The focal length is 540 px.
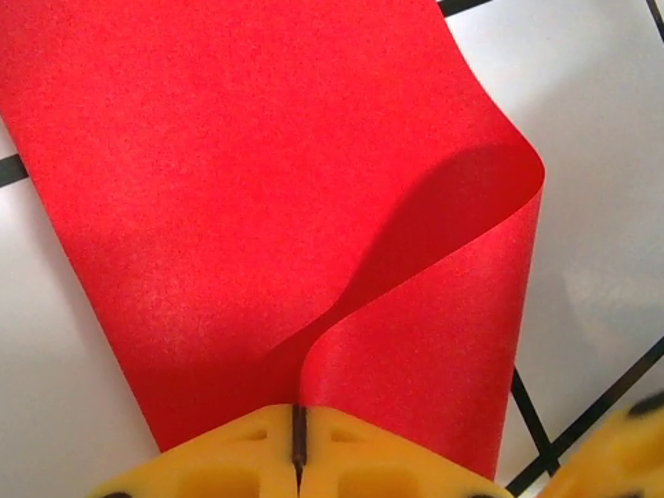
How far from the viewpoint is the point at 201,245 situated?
0.091 m

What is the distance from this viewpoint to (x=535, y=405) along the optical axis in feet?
0.409

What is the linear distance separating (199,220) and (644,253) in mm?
118

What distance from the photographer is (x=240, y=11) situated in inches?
3.89

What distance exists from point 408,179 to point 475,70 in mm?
34

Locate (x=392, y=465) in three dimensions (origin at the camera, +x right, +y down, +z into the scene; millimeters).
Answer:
(8, 28, 72)

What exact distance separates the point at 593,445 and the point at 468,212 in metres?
0.049

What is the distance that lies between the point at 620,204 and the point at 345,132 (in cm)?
8.2

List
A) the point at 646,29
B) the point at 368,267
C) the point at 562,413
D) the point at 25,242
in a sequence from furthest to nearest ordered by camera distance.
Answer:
the point at 646,29 > the point at 562,413 > the point at 368,267 > the point at 25,242

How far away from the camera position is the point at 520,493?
0.120 m

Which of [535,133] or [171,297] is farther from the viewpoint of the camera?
[535,133]

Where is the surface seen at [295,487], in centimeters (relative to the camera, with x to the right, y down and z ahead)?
(-0.5, 2.9, 6.6)

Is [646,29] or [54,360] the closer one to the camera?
[54,360]

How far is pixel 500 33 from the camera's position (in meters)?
0.130

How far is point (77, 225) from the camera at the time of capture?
8.3cm

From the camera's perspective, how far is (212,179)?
0.093 metres

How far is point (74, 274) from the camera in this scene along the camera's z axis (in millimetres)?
83

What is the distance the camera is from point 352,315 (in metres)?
0.101

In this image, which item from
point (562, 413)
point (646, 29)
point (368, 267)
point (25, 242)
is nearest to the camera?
point (25, 242)

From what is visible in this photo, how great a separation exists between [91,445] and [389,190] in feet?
0.231

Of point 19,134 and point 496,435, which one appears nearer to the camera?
point 19,134

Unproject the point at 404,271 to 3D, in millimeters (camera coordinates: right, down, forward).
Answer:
(14, 4, 108)
